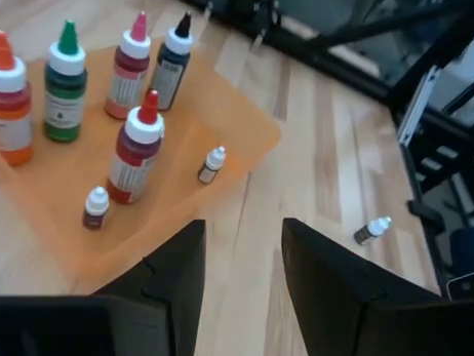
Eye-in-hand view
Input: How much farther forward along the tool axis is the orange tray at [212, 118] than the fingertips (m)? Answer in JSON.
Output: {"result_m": 0.331}
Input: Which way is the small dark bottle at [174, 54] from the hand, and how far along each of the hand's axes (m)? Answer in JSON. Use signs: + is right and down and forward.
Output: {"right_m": -0.057, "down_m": -0.058, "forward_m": 0.286}
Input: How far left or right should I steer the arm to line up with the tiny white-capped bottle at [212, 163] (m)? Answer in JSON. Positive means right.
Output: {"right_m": -0.015}
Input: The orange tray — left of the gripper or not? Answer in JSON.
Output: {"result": true}
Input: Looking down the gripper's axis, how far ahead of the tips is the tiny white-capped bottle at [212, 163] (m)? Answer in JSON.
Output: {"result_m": 0.237}
